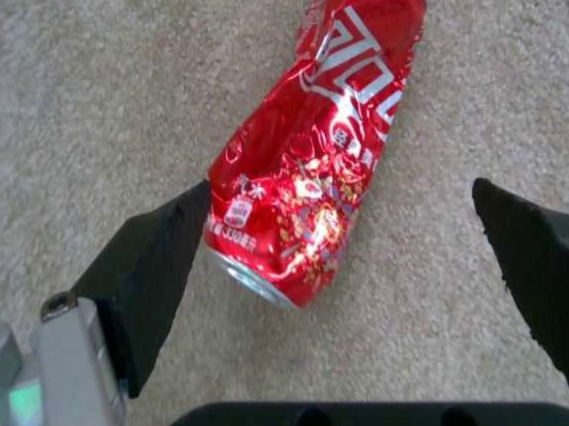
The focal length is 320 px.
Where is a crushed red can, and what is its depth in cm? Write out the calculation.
Position in the image: (318, 146)
Opposite edges: (264, 99), (384, 146)
Apparent span = sqrt((384 - 264)^2 + (146 - 99)^2) = 129 px
True span ≈ 6.7 cm
Depth = focal length * true span / apparent span = 320 * 6.7 / 129 = 16.6 cm
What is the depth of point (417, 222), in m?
0.200
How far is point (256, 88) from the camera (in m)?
0.192
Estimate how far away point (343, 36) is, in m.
0.151
